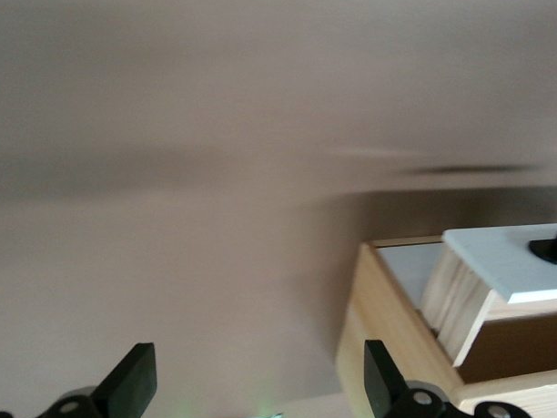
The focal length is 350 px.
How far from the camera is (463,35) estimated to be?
1.049 feet

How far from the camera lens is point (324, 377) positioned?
22.73 inches

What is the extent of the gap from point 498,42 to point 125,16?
0.328 meters

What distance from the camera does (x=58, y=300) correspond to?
386 mm

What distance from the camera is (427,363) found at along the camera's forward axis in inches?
11.94

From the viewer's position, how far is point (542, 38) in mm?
337

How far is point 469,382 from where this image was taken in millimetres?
298

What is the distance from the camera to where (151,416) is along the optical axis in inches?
21.07

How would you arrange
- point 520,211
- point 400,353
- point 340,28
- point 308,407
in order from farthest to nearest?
point 308,407 → point 520,211 → point 400,353 → point 340,28

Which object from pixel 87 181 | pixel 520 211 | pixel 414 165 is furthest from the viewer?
pixel 520 211

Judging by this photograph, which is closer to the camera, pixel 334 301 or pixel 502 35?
pixel 502 35

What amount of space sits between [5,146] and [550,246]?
1.478 feet

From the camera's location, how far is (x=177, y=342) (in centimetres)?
46.0

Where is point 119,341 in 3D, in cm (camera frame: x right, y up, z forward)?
(-19.8, -16.4, 43.7)

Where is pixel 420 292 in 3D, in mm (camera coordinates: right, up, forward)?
(148, -88, 364)

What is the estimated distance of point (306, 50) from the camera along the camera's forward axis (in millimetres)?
299

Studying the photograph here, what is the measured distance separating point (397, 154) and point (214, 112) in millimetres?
195

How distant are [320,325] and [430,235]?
196 mm

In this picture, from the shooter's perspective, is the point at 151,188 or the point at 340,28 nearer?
the point at 340,28

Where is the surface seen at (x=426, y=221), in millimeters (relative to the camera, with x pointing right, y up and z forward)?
(185, -16, 436)

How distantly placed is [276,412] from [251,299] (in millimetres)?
291

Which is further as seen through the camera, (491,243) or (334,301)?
(334,301)

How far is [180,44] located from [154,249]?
204 millimetres
